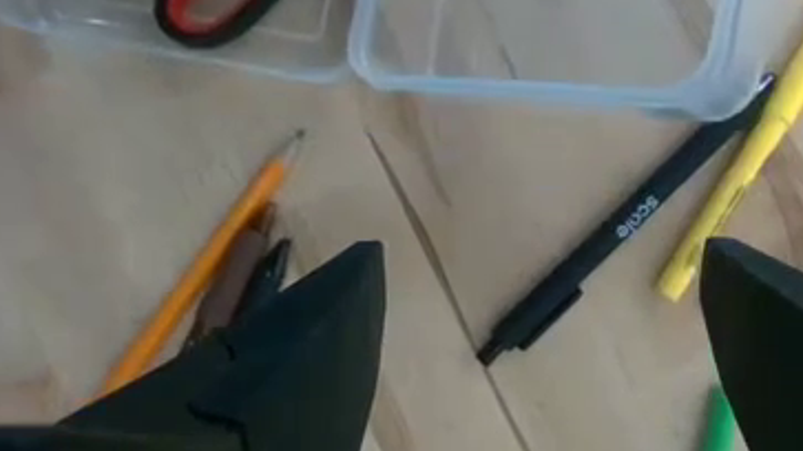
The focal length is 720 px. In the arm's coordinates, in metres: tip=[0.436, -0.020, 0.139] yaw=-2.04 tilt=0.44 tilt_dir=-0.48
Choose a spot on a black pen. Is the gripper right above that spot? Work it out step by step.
Black pen: at (556, 292)
Going straight down, the gripper lands at: (519, 244)
Offset right in the picture ≈ 0.013 m
Offset up in the picture ≈ -0.016 m
Picture right, in the arm's axes = (cos(yaw), sin(yaw)) = (cos(-2.04), sin(-2.04)) = (-0.452, -0.892)
Picture up, in the arm's axes = (-sin(yaw), cos(yaw)) = (0.892, -0.452)
Move = offset right × picture right + offset up × picture up = 0.013 × (-0.452, -0.892) + (-0.016) × (0.892, -0.452) = (-0.020, -0.004) m
New position = tip + move = (0.436, -0.020) + (-0.020, -0.004) = (0.416, -0.024) m
Distance to move = √((-0.020)² + (-0.004)²) = 0.02040 m
Lined up (within 0.02 m)? 0.02040 ≥ 0.02, so no
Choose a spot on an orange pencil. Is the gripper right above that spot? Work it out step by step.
Orange pencil: at (144, 348)
Going straight down, the gripper lands at: (519, 244)
Offset right in the picture ≈ -0.128 m
Offset up in the picture ≈ -0.035 m
Picture right, in the arm's axes = (cos(yaw), sin(yaw)) = (cos(-2.04), sin(-2.04)) = (-0.452, -0.892)
Picture up, in the arm's axes = (-sin(yaw), cos(yaw)) = (0.892, -0.452)
Move = offset right × picture right + offset up × picture up = -0.128 × (-0.452, -0.892) + (-0.035) × (0.892, -0.452) = (0.027, 0.130) m
New position = tip + move = (0.436, -0.020) + (0.027, 0.130) = (0.463, 0.110) m
Distance to move = √(0.027² + 0.130²) = 0.133 m
Lined up (within 0.02 m)? 0.133 ≥ 0.02, so no
